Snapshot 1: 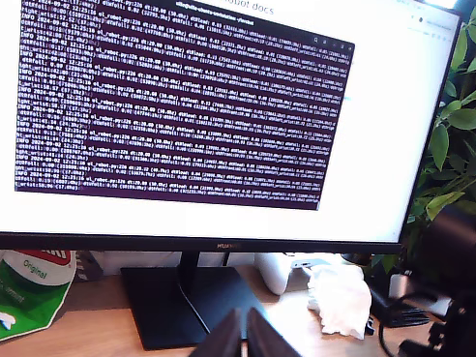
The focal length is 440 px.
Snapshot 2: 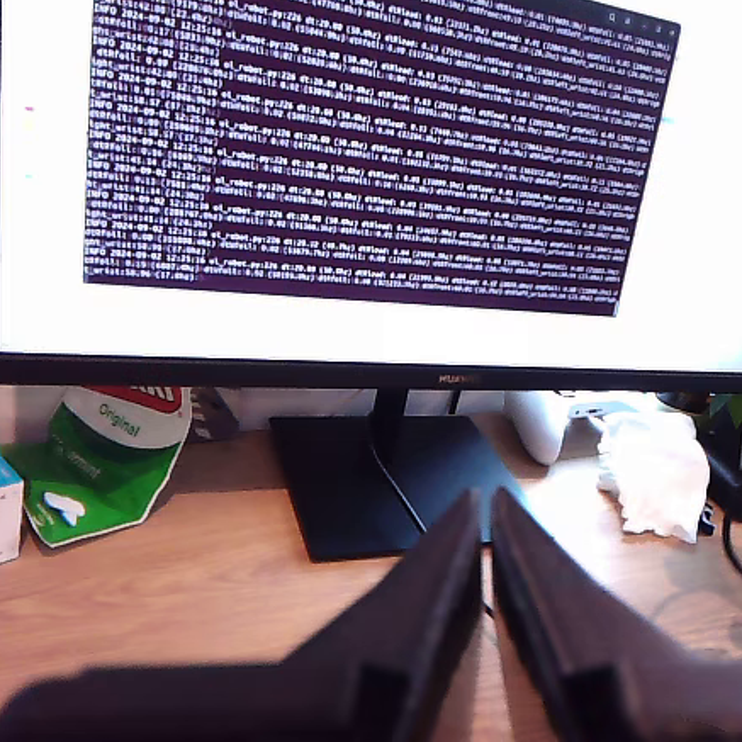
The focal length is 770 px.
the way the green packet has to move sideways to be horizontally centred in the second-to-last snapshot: right.
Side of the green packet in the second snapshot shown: left.
